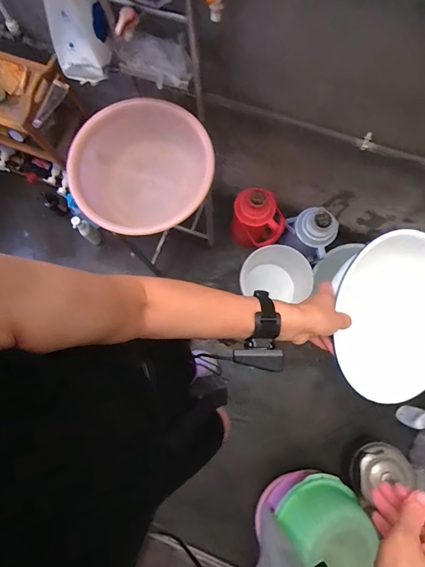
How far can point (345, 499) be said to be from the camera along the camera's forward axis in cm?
116.8

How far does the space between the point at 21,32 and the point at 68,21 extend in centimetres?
36.6

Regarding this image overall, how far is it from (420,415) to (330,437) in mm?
349

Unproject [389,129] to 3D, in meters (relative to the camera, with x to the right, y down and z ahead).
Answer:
(0.545, -0.475, 1.020)

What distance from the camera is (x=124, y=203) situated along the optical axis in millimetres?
1031

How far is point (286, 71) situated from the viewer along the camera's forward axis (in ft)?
2.877

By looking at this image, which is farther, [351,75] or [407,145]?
[407,145]

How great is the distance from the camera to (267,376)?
1432mm

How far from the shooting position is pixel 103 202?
1013 mm

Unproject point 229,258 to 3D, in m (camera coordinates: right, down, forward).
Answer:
(0.079, -0.117, 1.563)

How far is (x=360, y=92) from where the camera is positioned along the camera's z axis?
937 mm

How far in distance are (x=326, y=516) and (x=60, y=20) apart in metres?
1.523

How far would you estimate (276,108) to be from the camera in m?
0.991

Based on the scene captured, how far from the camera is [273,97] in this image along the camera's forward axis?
952 mm

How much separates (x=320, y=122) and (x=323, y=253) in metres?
0.454

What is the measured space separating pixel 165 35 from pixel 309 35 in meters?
0.345

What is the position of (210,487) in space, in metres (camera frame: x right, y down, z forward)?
(-0.009, 0.777, 1.293)

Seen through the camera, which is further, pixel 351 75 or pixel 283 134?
pixel 283 134

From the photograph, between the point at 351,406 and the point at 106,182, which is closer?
the point at 106,182

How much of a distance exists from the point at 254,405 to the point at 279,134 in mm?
1052

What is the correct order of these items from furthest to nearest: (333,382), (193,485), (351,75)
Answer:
(333,382), (193,485), (351,75)

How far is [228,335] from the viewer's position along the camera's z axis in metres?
0.450

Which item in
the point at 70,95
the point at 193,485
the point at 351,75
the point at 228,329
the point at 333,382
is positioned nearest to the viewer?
the point at 228,329
